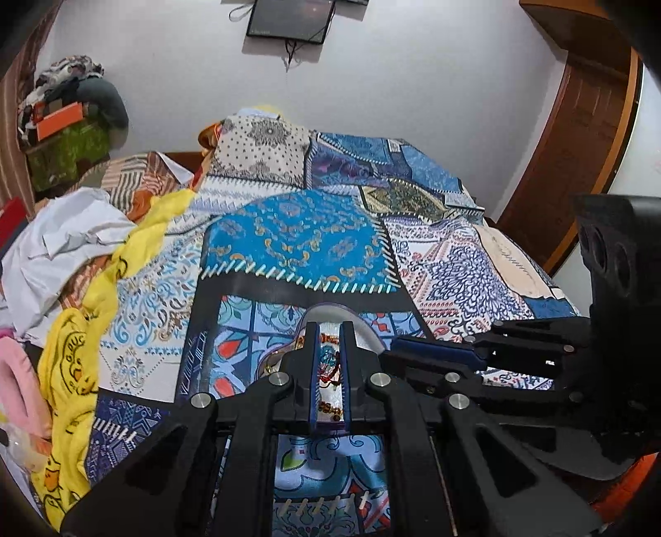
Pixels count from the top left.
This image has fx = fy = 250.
- Depth of the point at [491, 111] from the viewer? In cm, please. Roughly is fine. Say it as you would aloud.
- One hundred thirty-two centimetres.
- Seen from the camera, which is farther off, the point at [175, 114] or the point at [362, 148]?
- The point at [175, 114].
- From where this photo was taken, how far away is the point at [127, 346]? In cm, please. Roughly is fine. Say it as you would aloud.
- Eighteen centimetres.
- is the point at [508, 84] nearer to camera compared to the point at [265, 229]
- No.
- Based on this photo, what's the distance between the point at [175, 114] and the point at [442, 394]? In cm, please. Roughly is fine. Say it as you would aloud.
- One hundred sixty-three centimetres.
- How far away from the viewer does the point at [442, 394] sit? In cm, please. Roughly is fine. Say it as you would aloud.
- Nine centimetres.
